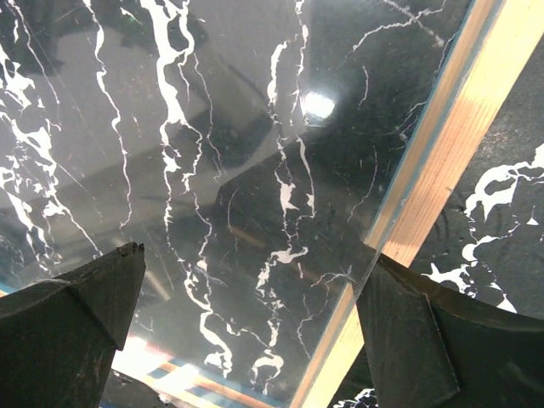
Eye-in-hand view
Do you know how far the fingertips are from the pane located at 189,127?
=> 7 cm
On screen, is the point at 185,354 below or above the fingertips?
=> below
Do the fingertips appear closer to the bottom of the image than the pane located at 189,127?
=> yes
